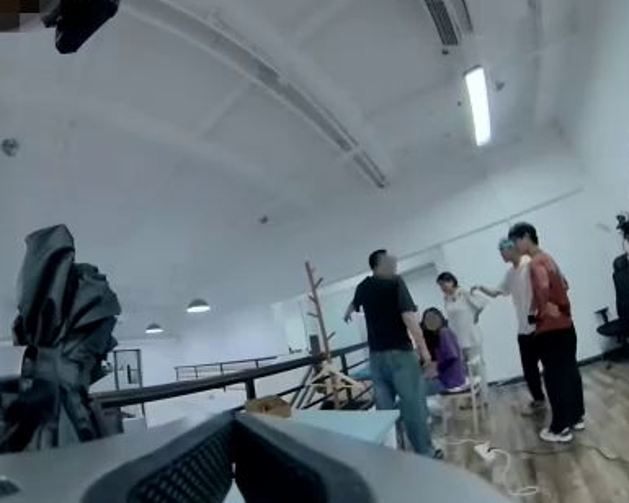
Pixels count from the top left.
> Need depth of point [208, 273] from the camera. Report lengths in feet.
20.3 feet.
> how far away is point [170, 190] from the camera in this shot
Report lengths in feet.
11.3 feet.
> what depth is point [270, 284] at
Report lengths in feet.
18.0 feet.
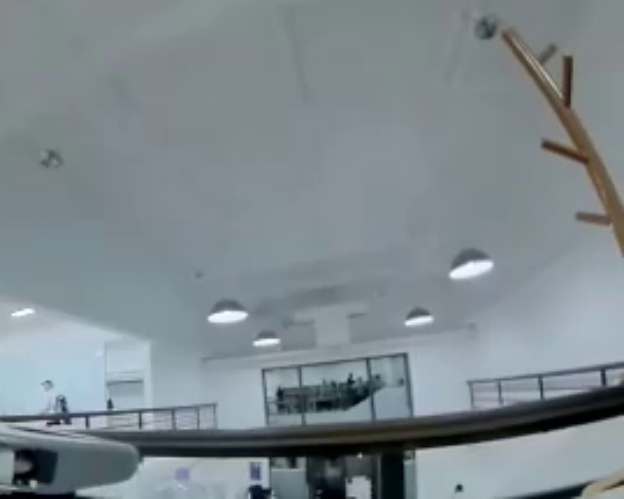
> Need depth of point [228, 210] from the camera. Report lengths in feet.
15.9 feet.
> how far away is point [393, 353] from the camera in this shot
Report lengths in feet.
25.4 feet.
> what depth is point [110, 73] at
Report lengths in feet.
8.5 feet.
